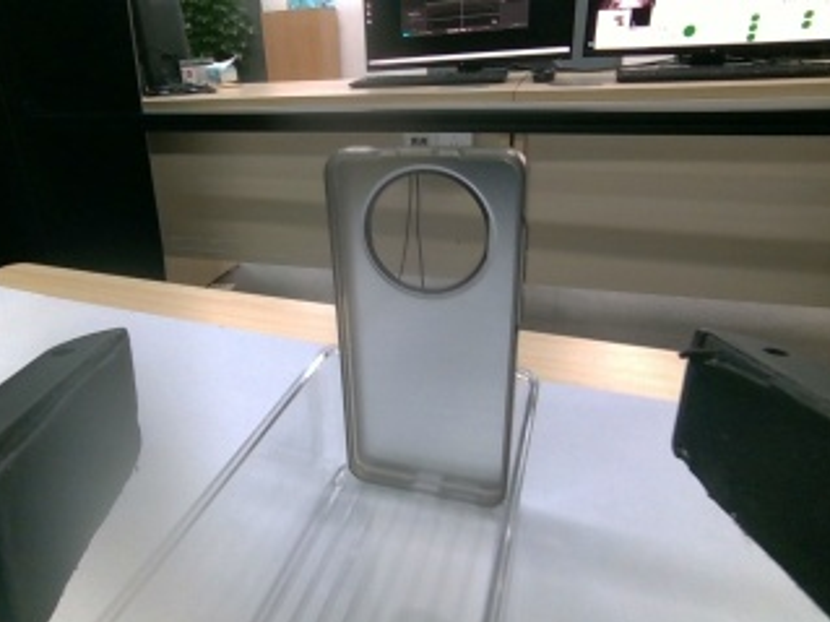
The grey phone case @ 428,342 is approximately 7.7 cm in width.
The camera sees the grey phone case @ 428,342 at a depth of 24.8 cm.
